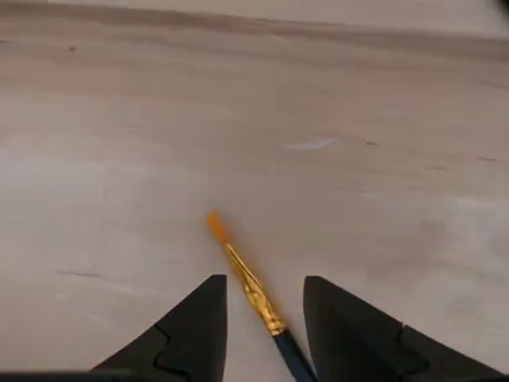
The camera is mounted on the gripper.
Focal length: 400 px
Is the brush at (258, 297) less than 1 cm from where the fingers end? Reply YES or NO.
NO
